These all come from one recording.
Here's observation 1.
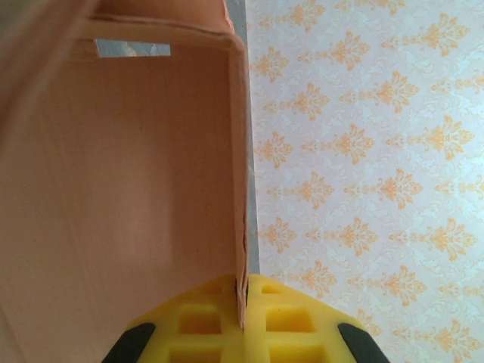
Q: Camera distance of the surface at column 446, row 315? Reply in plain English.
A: About 16.3 inches.
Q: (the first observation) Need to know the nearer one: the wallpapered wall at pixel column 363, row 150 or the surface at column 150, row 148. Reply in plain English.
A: Closer: the surface at column 150, row 148
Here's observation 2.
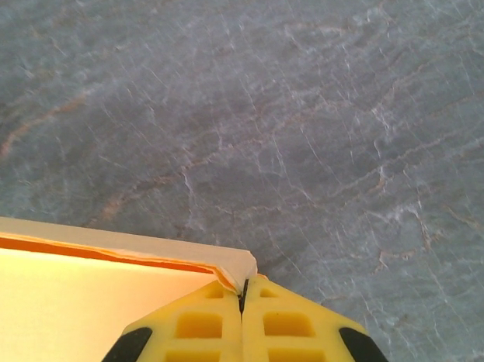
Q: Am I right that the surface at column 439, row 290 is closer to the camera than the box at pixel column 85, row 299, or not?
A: no
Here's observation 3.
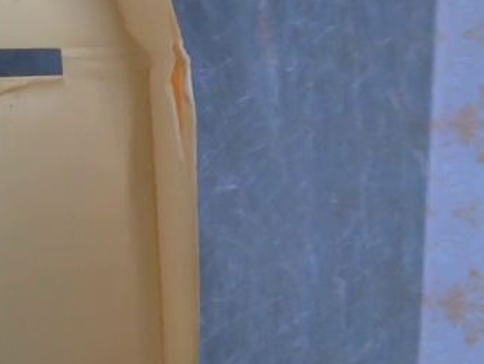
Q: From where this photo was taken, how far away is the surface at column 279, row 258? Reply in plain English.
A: Maybe 10.8 inches.
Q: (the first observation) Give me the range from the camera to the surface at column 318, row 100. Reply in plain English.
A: Somewhere near 18.4 inches.
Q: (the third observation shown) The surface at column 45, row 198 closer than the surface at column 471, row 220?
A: yes
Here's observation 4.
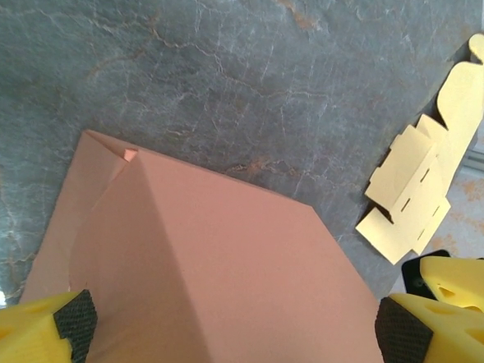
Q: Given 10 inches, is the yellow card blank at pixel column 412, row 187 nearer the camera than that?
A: no
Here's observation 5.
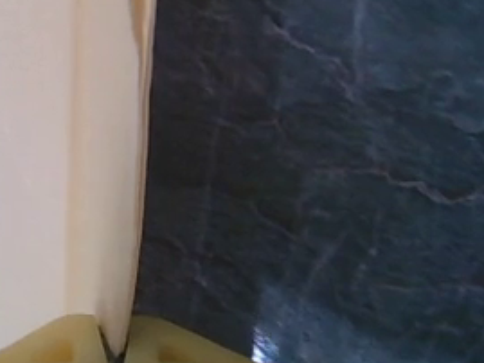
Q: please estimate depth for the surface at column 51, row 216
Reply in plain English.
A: It's roughly 4.6 inches from the lens.
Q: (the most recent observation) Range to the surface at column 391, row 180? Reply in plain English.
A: I'd estimate 4.0 inches.
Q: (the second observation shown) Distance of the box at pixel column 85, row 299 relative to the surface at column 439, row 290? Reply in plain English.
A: roughly 7.7 inches
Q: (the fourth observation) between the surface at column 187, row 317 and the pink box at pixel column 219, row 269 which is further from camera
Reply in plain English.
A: The pink box at pixel column 219, row 269 is further away.
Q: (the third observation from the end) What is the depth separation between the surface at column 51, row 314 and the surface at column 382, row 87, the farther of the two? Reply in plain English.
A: Looks like 9.5 inches.
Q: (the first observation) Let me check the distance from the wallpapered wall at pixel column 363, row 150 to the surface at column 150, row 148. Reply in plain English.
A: Looks like 16.4 inches.
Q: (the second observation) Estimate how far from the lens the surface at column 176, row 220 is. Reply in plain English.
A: Somewhere near 8.6 inches.
